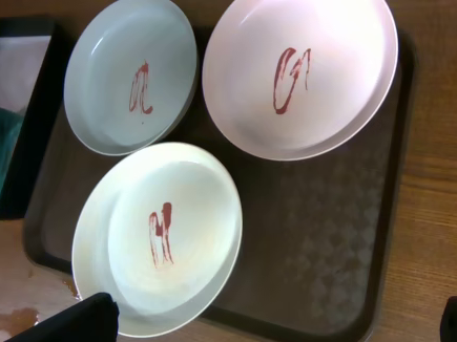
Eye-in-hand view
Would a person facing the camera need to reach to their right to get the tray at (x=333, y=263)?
No
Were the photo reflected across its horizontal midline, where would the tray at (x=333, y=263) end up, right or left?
Right
